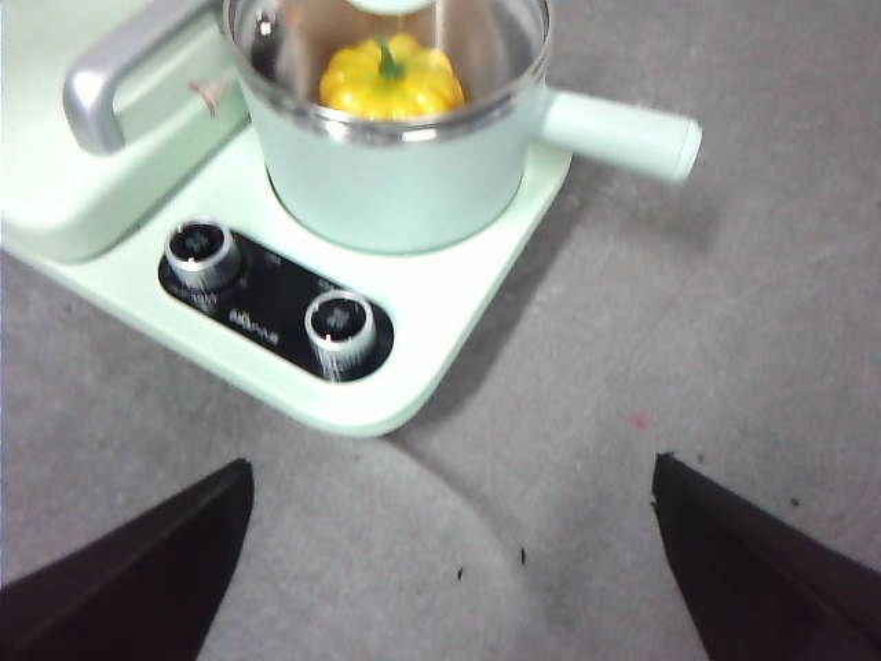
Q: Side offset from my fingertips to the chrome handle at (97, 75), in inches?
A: left 6.8 in
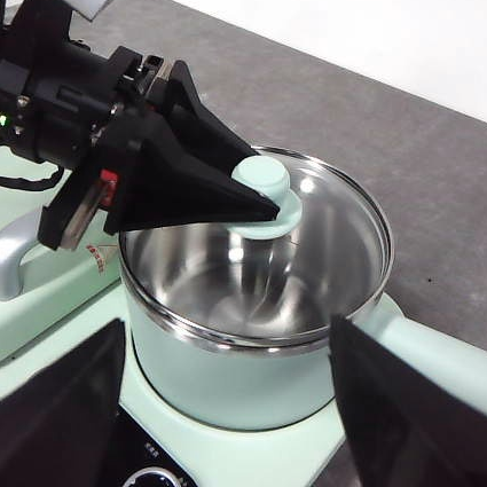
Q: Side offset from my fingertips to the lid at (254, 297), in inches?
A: right 0.7 in
